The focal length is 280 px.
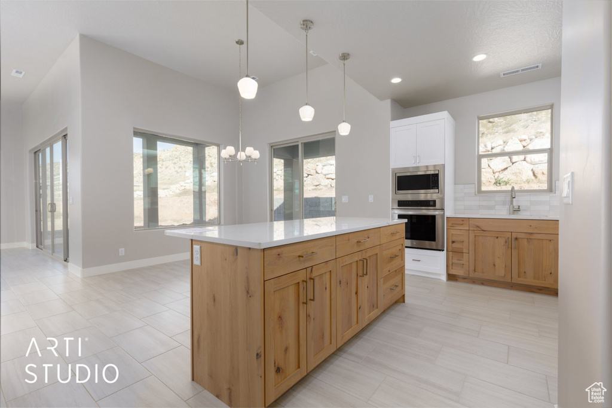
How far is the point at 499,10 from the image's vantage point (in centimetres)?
233

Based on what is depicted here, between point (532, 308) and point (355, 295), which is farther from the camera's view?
point (532, 308)

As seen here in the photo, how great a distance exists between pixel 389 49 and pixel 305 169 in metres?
2.90

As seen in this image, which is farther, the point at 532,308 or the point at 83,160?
the point at 83,160

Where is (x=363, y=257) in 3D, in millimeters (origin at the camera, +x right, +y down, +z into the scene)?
(437, 410, 2158)

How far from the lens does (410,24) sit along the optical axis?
2.55 metres

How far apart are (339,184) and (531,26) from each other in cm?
312

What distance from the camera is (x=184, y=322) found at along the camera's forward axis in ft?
8.23

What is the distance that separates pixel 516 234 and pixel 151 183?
5493mm

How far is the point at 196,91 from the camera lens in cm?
548

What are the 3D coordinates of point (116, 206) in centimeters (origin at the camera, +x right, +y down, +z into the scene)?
(-291, 3, 432)

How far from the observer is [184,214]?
17.9 feet

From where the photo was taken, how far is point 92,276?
13.2 feet

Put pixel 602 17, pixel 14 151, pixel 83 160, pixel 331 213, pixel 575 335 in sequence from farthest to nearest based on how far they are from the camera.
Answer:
1. pixel 14 151
2. pixel 331 213
3. pixel 83 160
4. pixel 575 335
5. pixel 602 17

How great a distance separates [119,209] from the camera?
4359 millimetres

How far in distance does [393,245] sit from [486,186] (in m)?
2.44

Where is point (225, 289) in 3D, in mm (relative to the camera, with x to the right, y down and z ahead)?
(-424, 446, 1474)

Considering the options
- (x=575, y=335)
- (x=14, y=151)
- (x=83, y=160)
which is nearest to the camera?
(x=575, y=335)

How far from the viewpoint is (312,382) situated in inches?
65.6

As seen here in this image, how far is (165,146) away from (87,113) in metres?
1.26

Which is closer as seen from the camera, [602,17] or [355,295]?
[602,17]

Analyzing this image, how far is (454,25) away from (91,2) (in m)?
4.01

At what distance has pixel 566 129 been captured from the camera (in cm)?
111
